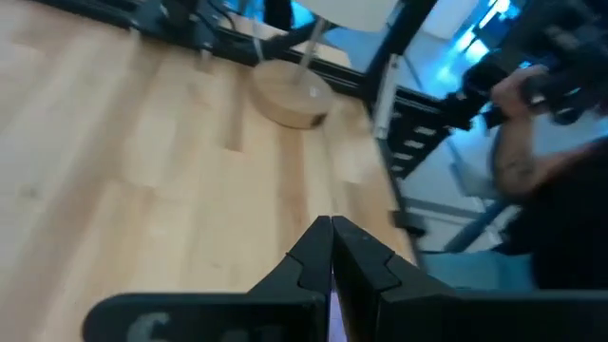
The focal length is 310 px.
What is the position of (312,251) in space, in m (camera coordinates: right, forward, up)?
(0.002, 0.077, -0.019)

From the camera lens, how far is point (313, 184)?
1.377 ft

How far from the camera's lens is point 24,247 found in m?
0.251

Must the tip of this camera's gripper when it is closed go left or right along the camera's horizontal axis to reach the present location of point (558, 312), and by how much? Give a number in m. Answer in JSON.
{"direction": "right", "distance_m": 0.020}

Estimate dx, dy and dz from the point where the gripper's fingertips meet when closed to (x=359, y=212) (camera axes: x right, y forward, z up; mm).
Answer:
(63, 310, -33)

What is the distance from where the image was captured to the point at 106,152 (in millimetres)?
334

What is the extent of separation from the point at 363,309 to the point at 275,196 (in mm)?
316

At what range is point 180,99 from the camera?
0.428 m

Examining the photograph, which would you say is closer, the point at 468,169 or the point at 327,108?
the point at 327,108

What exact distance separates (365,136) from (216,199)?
11.71 inches

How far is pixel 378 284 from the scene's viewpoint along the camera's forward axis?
0.062m

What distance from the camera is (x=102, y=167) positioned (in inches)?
12.60

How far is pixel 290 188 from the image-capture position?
0.399m

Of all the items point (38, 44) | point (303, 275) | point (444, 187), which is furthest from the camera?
point (444, 187)

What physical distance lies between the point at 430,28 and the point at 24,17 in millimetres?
4347

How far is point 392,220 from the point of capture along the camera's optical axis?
0.430 m

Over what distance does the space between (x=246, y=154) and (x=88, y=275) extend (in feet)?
0.709

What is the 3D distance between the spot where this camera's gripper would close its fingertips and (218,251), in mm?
231

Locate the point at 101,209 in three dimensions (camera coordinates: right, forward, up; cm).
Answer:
(-19.7, 29.3, -3.4)

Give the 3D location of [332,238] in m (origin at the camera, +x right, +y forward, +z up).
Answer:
(0.007, 0.087, -0.018)

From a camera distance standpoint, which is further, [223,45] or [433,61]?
[433,61]

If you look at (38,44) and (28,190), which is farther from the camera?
(38,44)

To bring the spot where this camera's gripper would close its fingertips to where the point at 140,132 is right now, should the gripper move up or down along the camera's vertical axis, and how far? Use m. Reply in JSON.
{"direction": "up", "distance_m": 0.069}

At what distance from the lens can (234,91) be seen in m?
0.484

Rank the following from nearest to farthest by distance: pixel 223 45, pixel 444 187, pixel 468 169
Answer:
pixel 223 45
pixel 468 169
pixel 444 187

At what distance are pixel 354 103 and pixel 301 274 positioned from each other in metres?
0.572
